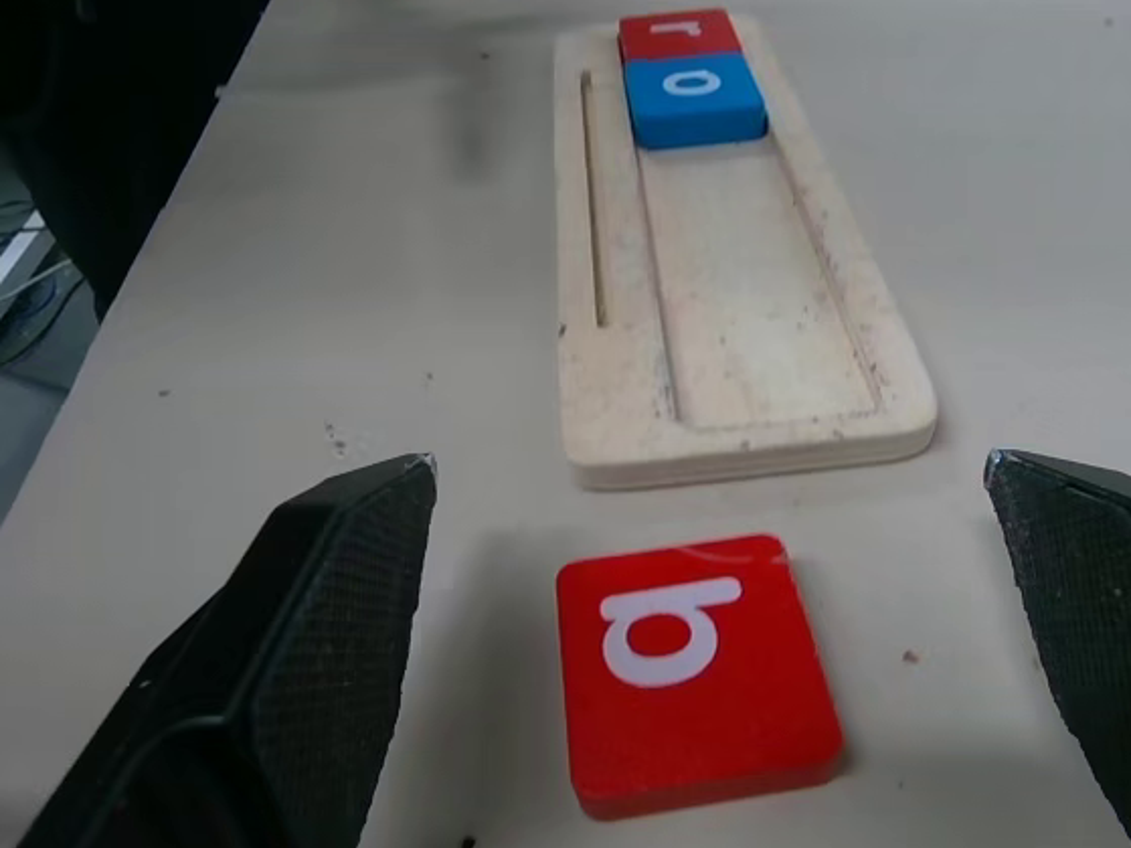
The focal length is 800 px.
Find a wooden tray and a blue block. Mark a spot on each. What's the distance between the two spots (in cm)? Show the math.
Wooden tray: at (735, 343), depth: about 14.3 cm
Blue block: at (703, 100), depth: about 18.9 cm
Gap in the image plane: about 6.1 cm
Depth gap = 18.9 - 14.3 = 4.6 cm
Distance = sqrt(gap in the image plane^2 + depth gap^2) = sqrt(6.1^2 + 4.6^2) = 7.6 cm
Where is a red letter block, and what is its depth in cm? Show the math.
Pixel: (699, 699)
Opposite edges: (671, 550), (713, 799)
Apparent size = sqrt((713 - 671)^2 + (799 - 550)^2) = 253 px
Real size: about 3.0 cm
Distance from the camera = focal length * real size / apparent size = 800 * 3.0 / 253 = 9.5 cm
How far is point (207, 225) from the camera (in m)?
0.186
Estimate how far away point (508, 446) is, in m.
0.131
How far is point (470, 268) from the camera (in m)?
0.165
